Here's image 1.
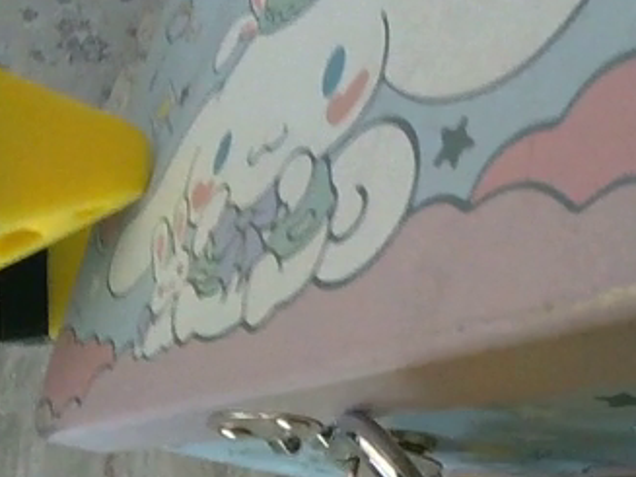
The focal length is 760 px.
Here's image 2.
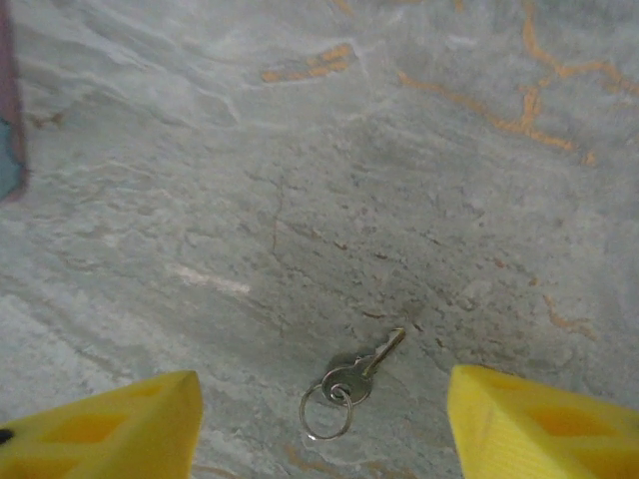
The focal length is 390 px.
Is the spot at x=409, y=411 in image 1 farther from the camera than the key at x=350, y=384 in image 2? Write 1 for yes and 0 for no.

0

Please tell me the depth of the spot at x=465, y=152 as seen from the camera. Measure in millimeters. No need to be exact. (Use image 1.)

73 mm

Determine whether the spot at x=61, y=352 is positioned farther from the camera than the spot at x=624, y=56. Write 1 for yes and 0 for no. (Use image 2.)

1

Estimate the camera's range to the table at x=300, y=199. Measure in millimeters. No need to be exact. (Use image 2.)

104 mm

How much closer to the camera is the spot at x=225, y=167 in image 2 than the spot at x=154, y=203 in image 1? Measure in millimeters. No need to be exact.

51 mm

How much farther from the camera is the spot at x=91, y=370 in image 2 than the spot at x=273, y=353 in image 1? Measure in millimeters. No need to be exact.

41 mm

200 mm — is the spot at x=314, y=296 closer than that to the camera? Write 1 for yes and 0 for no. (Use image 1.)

1

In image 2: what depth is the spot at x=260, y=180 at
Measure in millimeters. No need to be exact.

105 mm

